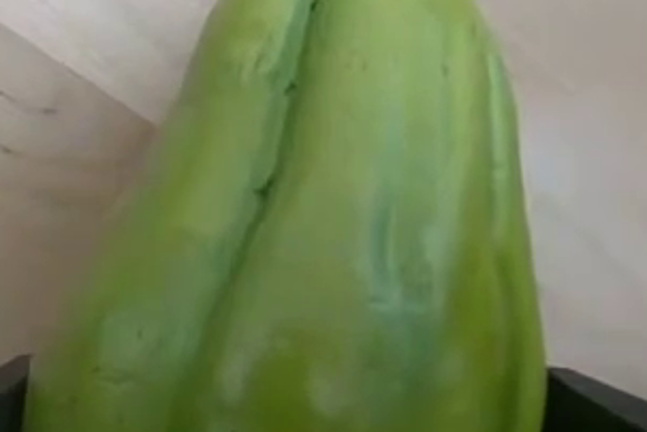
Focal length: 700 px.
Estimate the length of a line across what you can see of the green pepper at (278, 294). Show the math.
Physical size ≈ 6.2 cm
Opposite edges: (69, 294), (537, 294)
Size in the image = 537 - 69 = 468 px
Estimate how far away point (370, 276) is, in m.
0.08
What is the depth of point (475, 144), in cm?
8.7
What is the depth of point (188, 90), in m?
0.09
